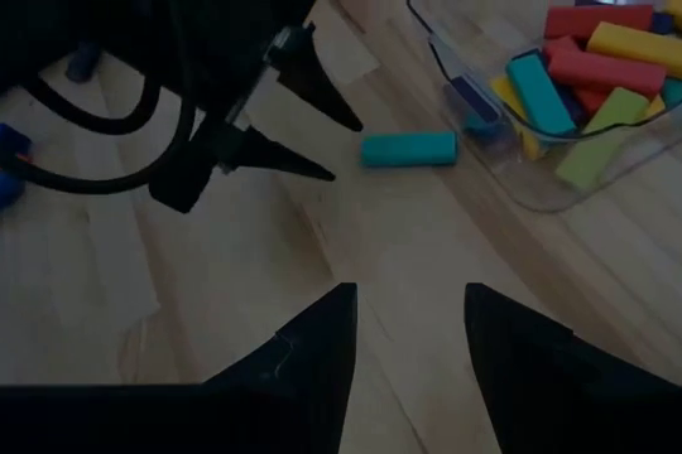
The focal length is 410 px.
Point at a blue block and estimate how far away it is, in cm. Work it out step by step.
Pixel: (550, 117)
Edges: (523, 105), (554, 89)
Apparent size = √((554 - 523)² + (105 - 89)²) = 35 px
Real size ≈ 2.5 cm
Depth = focal length × real size / apparent size = 410 × 2.5 / 35 = 29.3 cm
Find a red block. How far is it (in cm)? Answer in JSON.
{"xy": [575, 20], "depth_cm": 32.8}
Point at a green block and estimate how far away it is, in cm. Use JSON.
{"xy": [591, 155], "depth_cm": 28.2}
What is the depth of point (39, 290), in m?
0.37
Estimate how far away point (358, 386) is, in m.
0.28
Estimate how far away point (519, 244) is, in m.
0.29
